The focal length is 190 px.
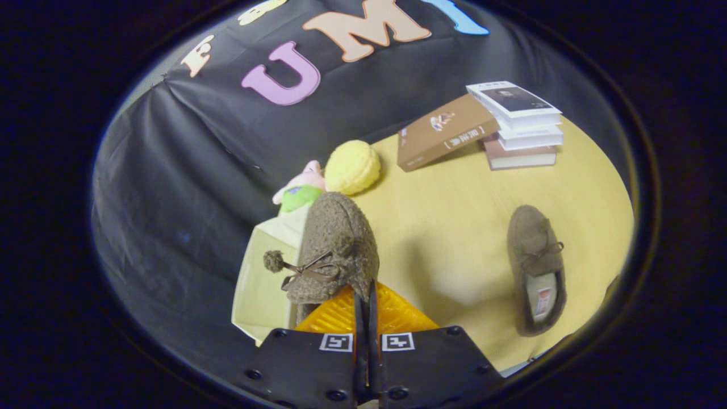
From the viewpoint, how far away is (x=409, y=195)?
0.418m

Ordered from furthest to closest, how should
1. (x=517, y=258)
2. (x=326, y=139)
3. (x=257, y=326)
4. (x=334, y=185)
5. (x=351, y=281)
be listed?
(x=326, y=139)
(x=334, y=185)
(x=257, y=326)
(x=517, y=258)
(x=351, y=281)

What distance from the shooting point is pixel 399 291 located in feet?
1.050

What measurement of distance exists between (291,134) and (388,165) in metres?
0.510

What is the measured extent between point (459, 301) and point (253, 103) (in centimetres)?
102.7

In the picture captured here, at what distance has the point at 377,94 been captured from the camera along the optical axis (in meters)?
0.563

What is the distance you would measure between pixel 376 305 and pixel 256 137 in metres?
0.935

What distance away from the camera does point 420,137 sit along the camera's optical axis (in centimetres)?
42.7

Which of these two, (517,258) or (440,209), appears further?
(440,209)

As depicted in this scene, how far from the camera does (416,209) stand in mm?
389

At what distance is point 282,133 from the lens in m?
0.706

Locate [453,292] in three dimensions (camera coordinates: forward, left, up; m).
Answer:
(0.266, -0.146, -0.157)

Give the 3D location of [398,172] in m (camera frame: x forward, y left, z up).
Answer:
(0.471, -0.080, 0.116)

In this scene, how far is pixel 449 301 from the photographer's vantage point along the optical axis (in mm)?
260

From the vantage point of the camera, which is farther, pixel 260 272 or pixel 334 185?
pixel 334 185

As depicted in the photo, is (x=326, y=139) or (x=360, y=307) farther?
(x=326, y=139)

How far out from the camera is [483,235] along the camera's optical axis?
28.5cm

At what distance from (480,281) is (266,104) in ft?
3.167

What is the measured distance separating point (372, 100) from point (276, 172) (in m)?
0.623

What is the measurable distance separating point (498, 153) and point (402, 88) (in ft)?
1.528

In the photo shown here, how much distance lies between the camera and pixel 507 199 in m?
0.283

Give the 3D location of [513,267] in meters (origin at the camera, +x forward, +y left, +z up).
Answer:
(0.223, -0.238, -0.105)

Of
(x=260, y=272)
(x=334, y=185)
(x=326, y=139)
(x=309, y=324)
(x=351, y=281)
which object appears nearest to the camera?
(x=309, y=324)
